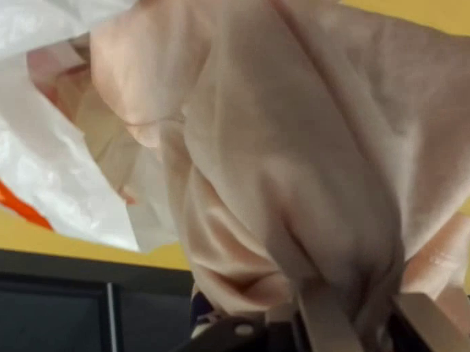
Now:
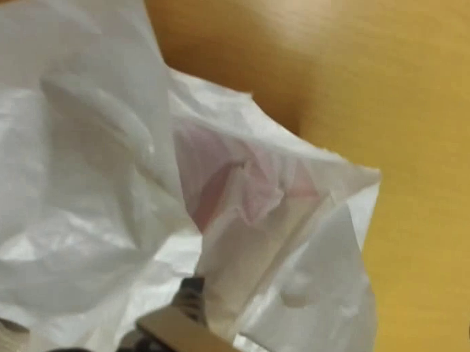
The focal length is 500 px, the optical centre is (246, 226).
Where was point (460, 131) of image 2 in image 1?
out of view
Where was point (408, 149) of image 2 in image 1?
out of view
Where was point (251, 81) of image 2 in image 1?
out of view
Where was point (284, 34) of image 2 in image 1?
out of view
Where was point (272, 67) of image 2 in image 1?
out of view
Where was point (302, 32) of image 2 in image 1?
out of view
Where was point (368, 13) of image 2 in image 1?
out of view
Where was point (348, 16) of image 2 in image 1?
out of view
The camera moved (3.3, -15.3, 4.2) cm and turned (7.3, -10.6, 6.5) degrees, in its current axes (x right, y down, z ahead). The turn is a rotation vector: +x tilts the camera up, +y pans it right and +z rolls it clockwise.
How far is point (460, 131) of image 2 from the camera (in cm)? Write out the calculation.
Match in image 1: out of view, so can't triangulate
Estimated depth ~ 39.6 cm
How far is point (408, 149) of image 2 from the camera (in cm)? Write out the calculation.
Match in image 1: out of view, so can't triangulate
Estimated depth ~ 40.0 cm
